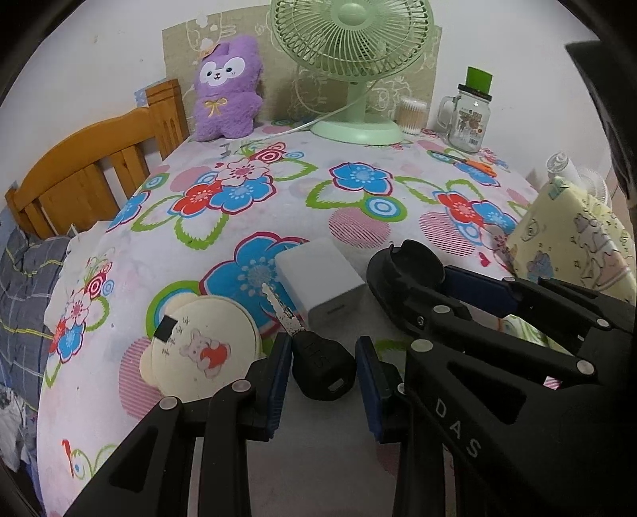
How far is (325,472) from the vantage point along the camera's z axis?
9.3 cm

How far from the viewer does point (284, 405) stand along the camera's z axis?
115mm

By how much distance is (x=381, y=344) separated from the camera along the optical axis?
0.14 m

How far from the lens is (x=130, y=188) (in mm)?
466

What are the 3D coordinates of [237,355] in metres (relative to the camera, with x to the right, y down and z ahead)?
(-0.045, 0.042, 0.124)

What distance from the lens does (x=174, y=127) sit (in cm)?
37.9

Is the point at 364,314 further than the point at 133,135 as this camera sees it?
No

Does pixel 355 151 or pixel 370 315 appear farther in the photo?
pixel 355 151

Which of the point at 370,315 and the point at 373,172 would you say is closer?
the point at 370,315

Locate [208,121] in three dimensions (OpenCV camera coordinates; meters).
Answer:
(-0.200, -0.277, 0.336)

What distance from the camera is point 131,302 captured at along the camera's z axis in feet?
0.49

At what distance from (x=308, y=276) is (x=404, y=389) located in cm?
8.6

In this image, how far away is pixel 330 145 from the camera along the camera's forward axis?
0.34m

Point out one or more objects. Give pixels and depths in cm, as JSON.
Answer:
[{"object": "key", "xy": [323, 372], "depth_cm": 10.5}]

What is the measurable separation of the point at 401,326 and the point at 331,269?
2.07 inches

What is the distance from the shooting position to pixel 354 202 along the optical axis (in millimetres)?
230

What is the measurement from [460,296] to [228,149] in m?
0.37

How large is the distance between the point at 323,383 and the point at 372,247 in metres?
0.12
